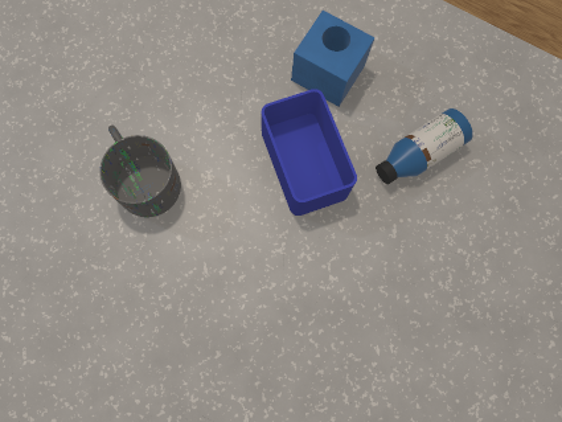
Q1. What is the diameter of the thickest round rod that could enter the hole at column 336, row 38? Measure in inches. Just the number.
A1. 1.5

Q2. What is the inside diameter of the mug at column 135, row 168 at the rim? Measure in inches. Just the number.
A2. 3.4

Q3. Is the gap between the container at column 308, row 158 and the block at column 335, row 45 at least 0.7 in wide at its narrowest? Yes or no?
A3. Yes

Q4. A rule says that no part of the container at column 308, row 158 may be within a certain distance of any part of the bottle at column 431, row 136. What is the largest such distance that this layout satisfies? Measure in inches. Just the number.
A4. 1.6

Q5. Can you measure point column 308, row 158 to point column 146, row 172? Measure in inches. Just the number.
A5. 8.9

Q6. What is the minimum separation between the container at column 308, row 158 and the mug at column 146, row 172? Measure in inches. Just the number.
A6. 5.0

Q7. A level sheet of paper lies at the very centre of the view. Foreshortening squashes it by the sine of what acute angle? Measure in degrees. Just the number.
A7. 76

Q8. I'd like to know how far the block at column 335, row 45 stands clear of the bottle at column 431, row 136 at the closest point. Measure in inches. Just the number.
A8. 3.8

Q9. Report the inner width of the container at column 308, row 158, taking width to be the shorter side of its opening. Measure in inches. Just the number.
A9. 3.1

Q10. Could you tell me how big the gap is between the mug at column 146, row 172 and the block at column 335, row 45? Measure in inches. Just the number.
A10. 8.3

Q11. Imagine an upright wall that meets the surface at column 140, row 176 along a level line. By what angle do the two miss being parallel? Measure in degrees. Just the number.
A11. 90

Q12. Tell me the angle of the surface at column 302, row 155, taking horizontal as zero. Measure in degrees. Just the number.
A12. 0

